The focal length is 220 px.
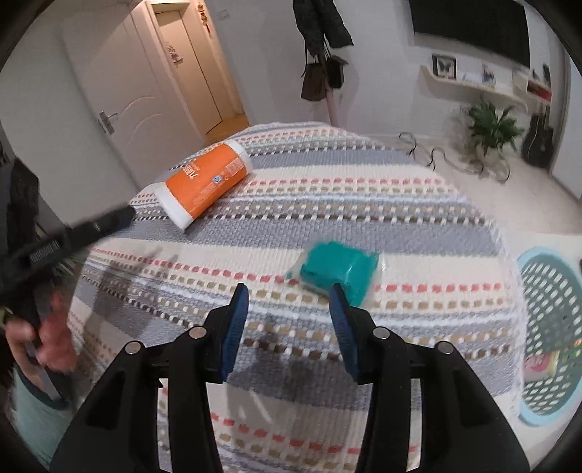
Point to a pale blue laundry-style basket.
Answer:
[535, 262]

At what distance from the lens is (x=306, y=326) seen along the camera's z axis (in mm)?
156

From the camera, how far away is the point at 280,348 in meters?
0.150

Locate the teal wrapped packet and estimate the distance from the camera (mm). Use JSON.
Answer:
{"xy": [337, 267], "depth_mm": 145}

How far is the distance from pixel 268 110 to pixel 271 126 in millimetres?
1446

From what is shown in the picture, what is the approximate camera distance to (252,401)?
0.417 feet

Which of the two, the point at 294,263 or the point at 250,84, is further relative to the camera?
the point at 250,84

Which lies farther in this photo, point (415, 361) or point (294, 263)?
point (294, 263)

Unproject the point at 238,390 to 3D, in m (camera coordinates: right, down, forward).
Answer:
(-0.038, 0.114, 0.134)

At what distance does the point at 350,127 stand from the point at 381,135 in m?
0.260

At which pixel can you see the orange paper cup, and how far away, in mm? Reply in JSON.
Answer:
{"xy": [204, 182], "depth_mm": 240}

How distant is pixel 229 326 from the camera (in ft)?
0.267

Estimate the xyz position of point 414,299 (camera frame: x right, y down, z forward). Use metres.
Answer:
(0.094, 0.048, 0.147)

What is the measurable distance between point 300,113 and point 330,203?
63.61 inches

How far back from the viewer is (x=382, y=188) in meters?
0.222

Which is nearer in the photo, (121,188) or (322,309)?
(322,309)

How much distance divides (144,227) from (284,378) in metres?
0.283

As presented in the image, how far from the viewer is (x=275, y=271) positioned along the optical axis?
0.191m

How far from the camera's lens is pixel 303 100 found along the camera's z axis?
4.785 feet

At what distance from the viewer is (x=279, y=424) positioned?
0.114 m
